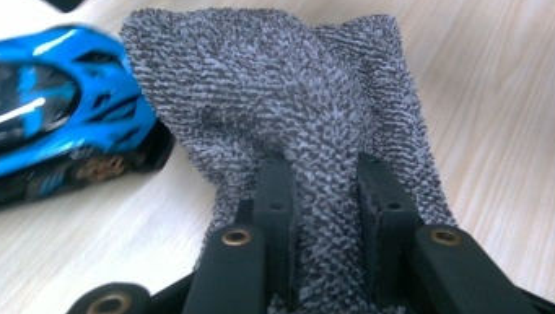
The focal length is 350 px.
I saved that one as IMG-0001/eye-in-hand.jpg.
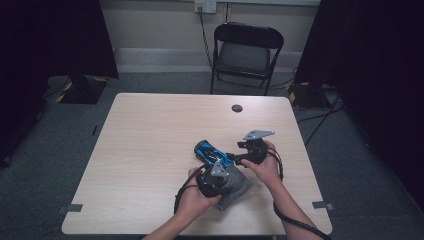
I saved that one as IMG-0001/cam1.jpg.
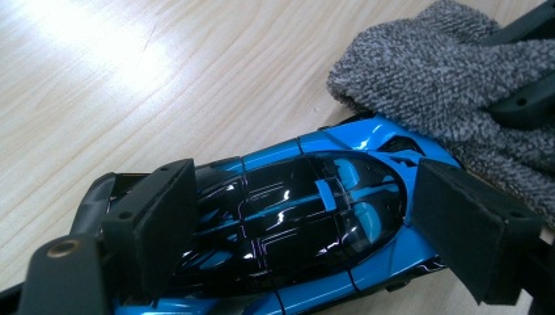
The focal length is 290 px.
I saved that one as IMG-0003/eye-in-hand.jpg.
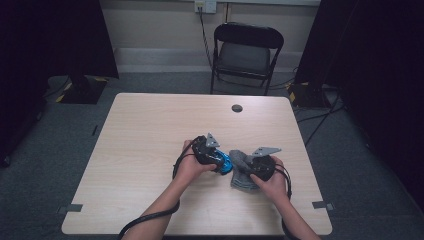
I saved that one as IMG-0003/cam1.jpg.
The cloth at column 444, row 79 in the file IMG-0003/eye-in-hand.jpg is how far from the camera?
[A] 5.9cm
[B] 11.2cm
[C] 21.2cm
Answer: B
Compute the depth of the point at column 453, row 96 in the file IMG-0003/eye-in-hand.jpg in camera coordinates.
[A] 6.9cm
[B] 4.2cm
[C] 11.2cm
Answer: C
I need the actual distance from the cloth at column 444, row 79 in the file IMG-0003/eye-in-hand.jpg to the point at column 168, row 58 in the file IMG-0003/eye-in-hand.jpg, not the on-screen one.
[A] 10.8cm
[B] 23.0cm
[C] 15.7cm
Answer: C
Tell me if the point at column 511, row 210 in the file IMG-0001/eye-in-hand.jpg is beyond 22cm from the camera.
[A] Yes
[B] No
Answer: B
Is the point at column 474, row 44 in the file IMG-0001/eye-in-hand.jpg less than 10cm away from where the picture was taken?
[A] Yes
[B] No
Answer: B
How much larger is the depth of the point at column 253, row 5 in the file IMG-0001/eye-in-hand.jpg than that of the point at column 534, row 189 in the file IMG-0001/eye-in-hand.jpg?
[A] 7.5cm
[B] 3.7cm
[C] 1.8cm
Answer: B
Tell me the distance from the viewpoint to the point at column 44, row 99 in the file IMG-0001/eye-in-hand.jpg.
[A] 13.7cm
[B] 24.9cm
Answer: A
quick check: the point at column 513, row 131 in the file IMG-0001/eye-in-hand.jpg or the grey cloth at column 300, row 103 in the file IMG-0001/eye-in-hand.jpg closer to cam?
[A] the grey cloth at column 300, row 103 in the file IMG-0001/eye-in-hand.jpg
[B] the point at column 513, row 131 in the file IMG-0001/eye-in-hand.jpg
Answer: A
